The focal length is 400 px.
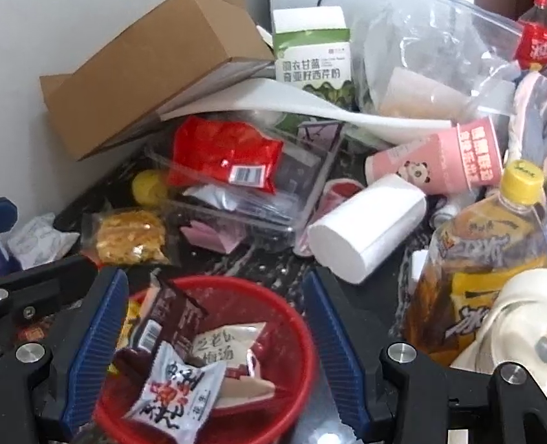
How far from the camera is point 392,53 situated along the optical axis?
52.3 cm

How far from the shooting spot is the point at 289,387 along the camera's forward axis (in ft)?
0.907

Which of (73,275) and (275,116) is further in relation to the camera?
(275,116)

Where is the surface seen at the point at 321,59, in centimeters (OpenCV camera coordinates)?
(8.2, -25.9, 60.4)

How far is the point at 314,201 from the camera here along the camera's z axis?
451 millimetres

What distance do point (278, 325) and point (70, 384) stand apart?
0.266 meters

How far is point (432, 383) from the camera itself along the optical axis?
2.95 inches

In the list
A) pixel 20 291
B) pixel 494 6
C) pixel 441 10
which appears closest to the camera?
pixel 20 291

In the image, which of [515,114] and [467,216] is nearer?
[467,216]

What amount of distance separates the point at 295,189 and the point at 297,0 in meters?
0.630

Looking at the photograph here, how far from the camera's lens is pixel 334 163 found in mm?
541

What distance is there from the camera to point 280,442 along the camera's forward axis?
0.292 metres

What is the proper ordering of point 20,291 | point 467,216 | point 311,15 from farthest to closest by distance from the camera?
point 311,15
point 467,216
point 20,291

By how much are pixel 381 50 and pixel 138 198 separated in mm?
416

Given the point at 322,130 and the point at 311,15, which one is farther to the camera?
the point at 311,15

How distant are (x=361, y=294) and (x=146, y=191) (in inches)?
11.44

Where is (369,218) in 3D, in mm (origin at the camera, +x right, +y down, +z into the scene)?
(102, -2, 414)

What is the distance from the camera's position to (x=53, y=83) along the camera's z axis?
428mm

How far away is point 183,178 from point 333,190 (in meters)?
0.205

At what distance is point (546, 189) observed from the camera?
45.6 centimetres

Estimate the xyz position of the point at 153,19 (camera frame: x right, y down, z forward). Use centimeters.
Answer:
(-11.6, -20.0, 34.5)

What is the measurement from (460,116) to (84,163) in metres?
0.562

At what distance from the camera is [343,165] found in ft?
1.928
